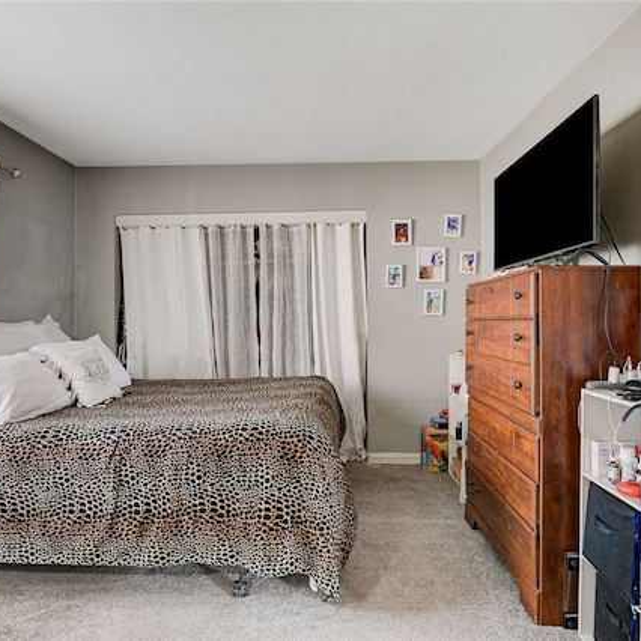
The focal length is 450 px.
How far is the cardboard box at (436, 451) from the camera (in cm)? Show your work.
Opposite edges: (431, 426), (431, 471)
True span ≈ 35.5 cm
Apparent span = 471 − 426 = 45 px
Depth = focal length × true span / apparent span = 450 × 35.5 / 45 = 355.0 cm
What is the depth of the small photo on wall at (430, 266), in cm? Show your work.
Opposite edges: (432, 246), (432, 282)
True span ≈ 29.0 cm
Apparent span = 282 − 246 = 36 px
Depth = focal length × true span / apparent span = 450 × 29.0 / 36 = 362.5 cm
